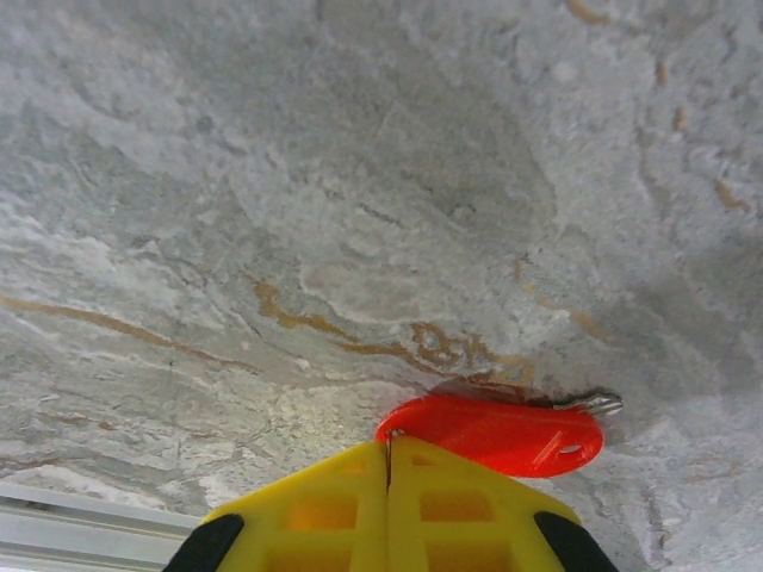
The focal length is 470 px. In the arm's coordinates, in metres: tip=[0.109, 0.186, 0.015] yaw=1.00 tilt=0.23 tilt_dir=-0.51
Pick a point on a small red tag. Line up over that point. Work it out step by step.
Small red tag: pixel (495, 433)
Going straight down, the gripper lands at: (387, 433)
Offset right in the image ~ 0.022 m
Offset up in the image ~ 0.002 m
Image right, in the arm's axes = (cos(yaw), sin(yaw)) = (cos(1.00), sin(1.00)) = (0.540, 0.841)
Image up, in the arm's axes = (-sin(yaw), cos(yaw)) = (-0.841, 0.540)
Move = offset right * image right + offset up * image up = 0.022 * (0.540, 0.841) + 0.002 * (-0.841, 0.540) = (0.010, 0.020) m
Goal = tip + move = (0.109, 0.186) + (0.010, 0.020) = (0.119, 0.206) m
Length of the move = sqrt(0.010**2 + 0.020**2) = 0.022 m
Lined up before moving (within 0.02 m)? 0.022 >= 0.02, so no
